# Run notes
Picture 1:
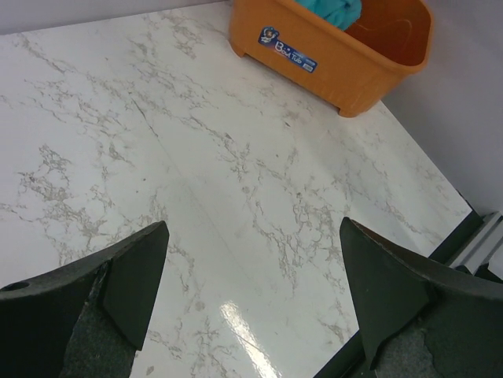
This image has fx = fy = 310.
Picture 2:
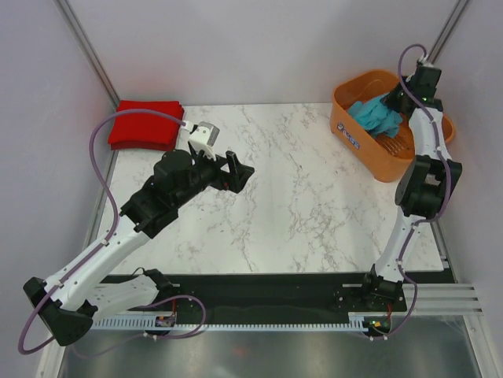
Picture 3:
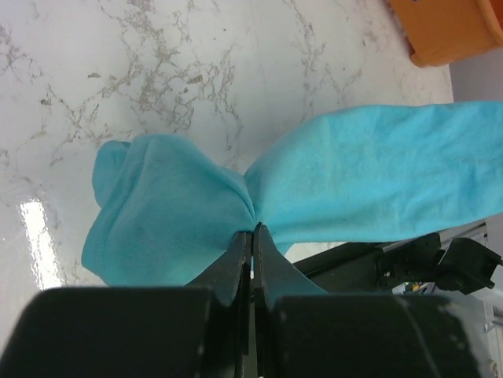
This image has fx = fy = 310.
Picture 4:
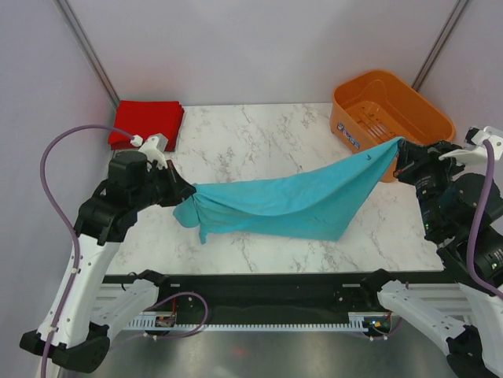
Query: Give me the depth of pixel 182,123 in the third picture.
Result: I'd estimate 419 millimeters.
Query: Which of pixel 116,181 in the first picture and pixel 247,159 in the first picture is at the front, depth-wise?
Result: Going with pixel 116,181 in the first picture.
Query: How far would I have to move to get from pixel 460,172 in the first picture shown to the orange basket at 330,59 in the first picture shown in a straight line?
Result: Approximately 420 millimeters.
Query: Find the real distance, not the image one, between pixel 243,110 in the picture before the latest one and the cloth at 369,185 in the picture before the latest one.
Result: They're about 273 millimeters apart.
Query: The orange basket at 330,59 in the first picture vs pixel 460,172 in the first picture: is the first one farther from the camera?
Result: No
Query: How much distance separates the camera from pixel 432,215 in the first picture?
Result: Its depth is about 623 millimeters.
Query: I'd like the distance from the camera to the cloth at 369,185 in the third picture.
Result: I'd say 239 millimeters.
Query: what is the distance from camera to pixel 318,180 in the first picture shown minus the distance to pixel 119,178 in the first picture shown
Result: 114 millimeters farther.
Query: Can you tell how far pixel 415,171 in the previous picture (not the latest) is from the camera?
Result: Estimated at 258 millimeters.
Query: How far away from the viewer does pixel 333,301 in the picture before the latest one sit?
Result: It's about 33 millimeters away.
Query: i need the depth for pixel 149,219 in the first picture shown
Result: The depth is 445 millimeters.
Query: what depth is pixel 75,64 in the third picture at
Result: Looks like 359 millimeters.
